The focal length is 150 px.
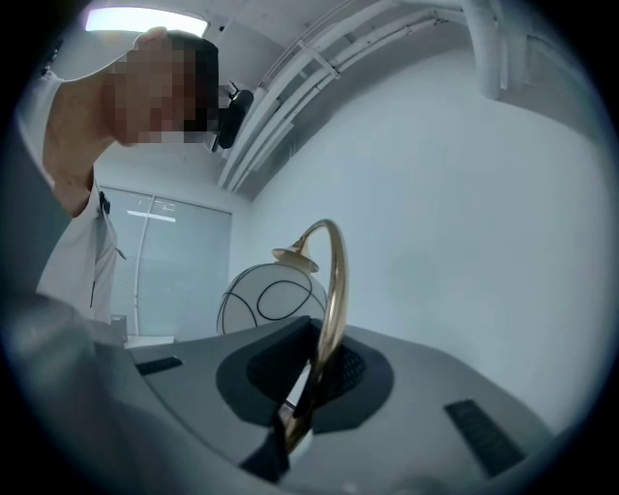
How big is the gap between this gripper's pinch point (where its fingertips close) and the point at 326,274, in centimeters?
82.4

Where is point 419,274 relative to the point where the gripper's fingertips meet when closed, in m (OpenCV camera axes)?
(0.476, 0.069, 0.434)

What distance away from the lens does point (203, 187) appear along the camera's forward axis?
5.382ft

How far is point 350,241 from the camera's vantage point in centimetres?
81.8

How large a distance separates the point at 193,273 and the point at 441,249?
208.0cm

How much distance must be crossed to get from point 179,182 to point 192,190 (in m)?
0.220

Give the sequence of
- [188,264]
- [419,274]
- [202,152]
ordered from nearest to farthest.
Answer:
[419,274], [188,264], [202,152]

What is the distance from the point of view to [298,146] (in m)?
1.372

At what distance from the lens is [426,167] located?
54.4 cm

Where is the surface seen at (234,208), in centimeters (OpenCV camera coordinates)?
(-107.6, -53.3, 190.3)

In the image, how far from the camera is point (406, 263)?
587 millimetres

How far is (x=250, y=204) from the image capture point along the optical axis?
2.092 metres

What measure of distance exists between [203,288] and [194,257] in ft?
1.211

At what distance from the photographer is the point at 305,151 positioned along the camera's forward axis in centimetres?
126.3

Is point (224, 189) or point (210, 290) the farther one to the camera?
point (224, 189)

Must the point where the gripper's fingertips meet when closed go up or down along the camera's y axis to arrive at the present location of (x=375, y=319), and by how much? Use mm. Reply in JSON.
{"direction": "down", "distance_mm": 313}

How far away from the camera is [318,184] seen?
1.067 m

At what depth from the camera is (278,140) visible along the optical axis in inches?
53.54

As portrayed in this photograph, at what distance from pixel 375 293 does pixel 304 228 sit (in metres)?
0.688

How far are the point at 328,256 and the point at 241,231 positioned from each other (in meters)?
1.463

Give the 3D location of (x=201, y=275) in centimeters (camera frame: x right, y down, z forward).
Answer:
(-124.6, 33.4, 143.4)

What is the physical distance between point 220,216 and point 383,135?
1970 mm

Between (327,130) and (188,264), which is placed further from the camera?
(188,264)

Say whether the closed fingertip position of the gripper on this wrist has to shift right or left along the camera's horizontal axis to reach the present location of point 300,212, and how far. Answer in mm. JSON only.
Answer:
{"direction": "left", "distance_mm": 77}

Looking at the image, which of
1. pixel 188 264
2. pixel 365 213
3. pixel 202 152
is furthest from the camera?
pixel 202 152

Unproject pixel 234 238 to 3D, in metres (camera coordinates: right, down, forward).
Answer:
(-1.001, -0.101, 1.800)
